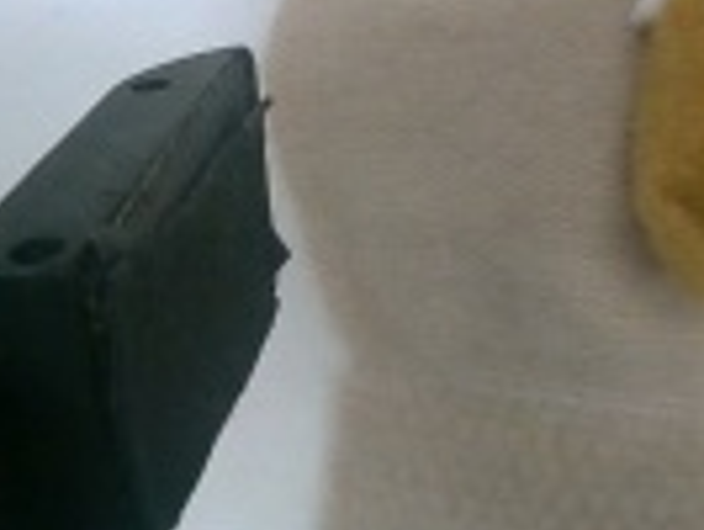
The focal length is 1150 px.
How far does the spot at 55,506 lie from the point of view of this shot? [metres] Roughly is fine. about 0.08 m
How far does the cream knitted glove seen at 500,209 lie from the point of view of this shot? [metres] Roughly is fine. about 0.13 m
How far does the spot at 272,484 lie from the point of view of this shot? [metres] Roughly is fine. about 0.19 m
How far does the spot at 579,55 lie from the point of view of this shot? [metres] Roughly is fine. about 0.13 m
How far does the spot at 547,103 lie from the point of view of this shot? [metres] Roughly is fine. about 0.13 m
How far does the spot at 505,151 lie from the point of view of this shot? [metres] Roughly is fine. about 0.14 m
please estimate depth for the spot at 2,140
[metres] Roughly is fine. about 0.19 m
I'd like the distance from the camera to the spot at 50,34. [metres] Roughly is fine. about 0.19 m
